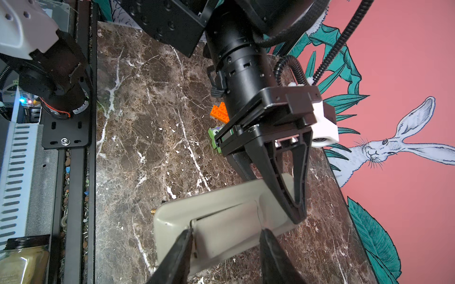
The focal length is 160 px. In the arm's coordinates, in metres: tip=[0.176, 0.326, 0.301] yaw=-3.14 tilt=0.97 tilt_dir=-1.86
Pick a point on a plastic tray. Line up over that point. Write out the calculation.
Plastic tray: pixel (216, 201)
Spot straight below the gripper: (214, 237)
Gap right in the image: about 0.001 m
Gap up in the image: about 0.022 m
Image right, in the arm's axes = (cos(yaw), sin(yaw)) = (cos(-3.14), sin(-3.14)) = (-1.000, -0.002)
Image up, in the arm's axes = (-sin(yaw), cos(yaw)) = (0.002, -1.000)
Move = gap right * image right + gap up * image up = 0.001 * (-1.000, -0.002) + 0.022 * (0.002, -1.000) = (-0.001, -0.022) m
New position = tip + move = (0.176, 0.326) + (-0.001, -0.022) = (0.175, 0.304) m
Length of the move = sqrt((-0.001)^2 + (-0.022)^2) = 0.022 m
Lined up already (within 0.02 m)? 0.022 >= 0.02, so no
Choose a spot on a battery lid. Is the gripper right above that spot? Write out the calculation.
Battery lid: pixel (229, 219)
Spot straight below the gripper: (214, 237)
Gap right in the image: about 0.011 m
Gap up in the image: about 0.011 m
Image right, in the arm's axes = (cos(yaw), sin(yaw)) = (cos(-3.14), sin(-3.14)) = (-1.000, -0.002)
Image up, in the arm's axes = (-sin(yaw), cos(yaw)) = (0.002, -1.000)
Move = gap right * image right + gap up * image up = 0.011 * (-1.000, -0.002) + 0.011 * (0.002, -1.000) = (-0.011, -0.011) m
New position = tip + move = (0.176, 0.326) + (-0.011, -0.011) = (0.165, 0.315) m
Length of the move = sqrt((-0.011)^2 + (-0.011)^2) = 0.016 m
Lined up (within 0.02 m)? 0.016 < 0.02, so yes
